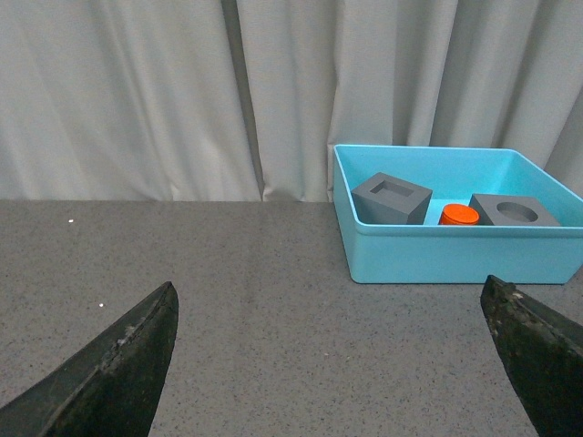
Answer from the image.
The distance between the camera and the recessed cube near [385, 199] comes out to 0.50 m.
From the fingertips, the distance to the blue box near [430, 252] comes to 0.38 m.
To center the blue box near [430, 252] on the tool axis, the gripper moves 0.16 m to the right and 0.19 m down.
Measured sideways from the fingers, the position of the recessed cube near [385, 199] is 0.12 m to the right.
